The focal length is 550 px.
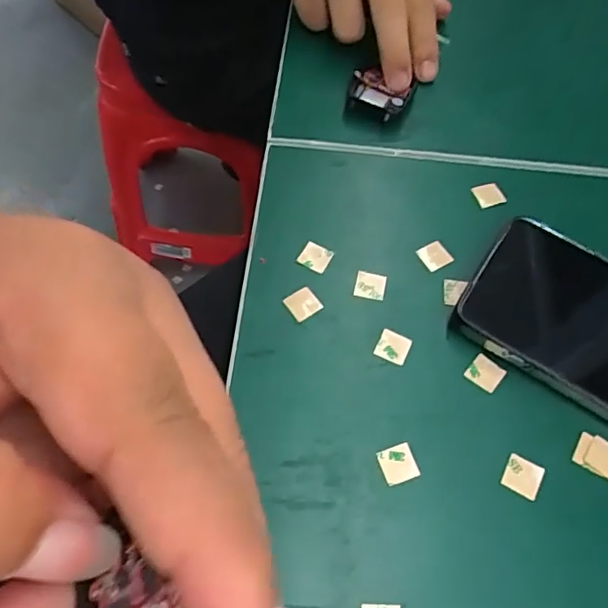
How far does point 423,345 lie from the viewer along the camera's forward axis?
27.4cm

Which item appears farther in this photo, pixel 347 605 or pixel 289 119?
pixel 289 119

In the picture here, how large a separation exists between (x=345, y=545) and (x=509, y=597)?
6.8cm

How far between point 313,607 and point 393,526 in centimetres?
4.5

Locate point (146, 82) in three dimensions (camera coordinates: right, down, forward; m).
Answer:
(-0.195, -0.274, 0.684)

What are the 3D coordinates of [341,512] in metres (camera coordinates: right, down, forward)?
(0.016, 0.088, 0.234)

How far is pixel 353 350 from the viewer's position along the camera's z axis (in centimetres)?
27.1

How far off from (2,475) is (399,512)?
0.177 meters

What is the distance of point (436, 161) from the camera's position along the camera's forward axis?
33.3 centimetres

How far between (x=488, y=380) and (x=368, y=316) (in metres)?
0.065

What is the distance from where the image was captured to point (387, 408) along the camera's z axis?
10.12 inches

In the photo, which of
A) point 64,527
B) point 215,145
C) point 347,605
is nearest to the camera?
point 64,527

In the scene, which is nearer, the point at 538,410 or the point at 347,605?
the point at 347,605

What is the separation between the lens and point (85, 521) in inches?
4.27

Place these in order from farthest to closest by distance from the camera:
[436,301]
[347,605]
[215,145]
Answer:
[215,145] → [436,301] → [347,605]

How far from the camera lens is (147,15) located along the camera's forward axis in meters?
0.584

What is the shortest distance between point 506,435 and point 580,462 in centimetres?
3.4

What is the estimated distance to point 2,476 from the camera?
96 mm

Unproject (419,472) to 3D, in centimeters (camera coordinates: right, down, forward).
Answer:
(5.1, 7.4, 24.4)

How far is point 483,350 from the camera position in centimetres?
26.9

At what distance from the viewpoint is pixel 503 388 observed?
26.3 centimetres

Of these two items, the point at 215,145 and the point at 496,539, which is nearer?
the point at 496,539

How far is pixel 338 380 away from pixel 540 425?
95 millimetres
